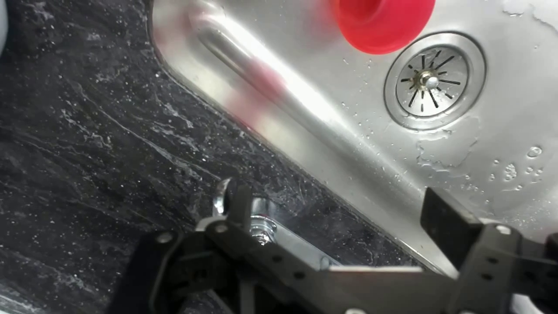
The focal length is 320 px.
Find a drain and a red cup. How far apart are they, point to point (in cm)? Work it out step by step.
Drain: at (434, 81), depth ~ 36.1 cm
Red cup: at (398, 20), depth ~ 26.6 cm
Offset in the image plane ~ 8.1 cm
Depth offset = 36.1 - 26.6 = 9.5 cm
Distance = sqrt(offset in the image plane**2 + depth offset**2) = sqrt(8.1**2 + 9.5**2) = 12.5 cm
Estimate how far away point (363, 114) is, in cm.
37.9
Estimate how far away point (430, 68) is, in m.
0.354
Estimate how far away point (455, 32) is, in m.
0.334
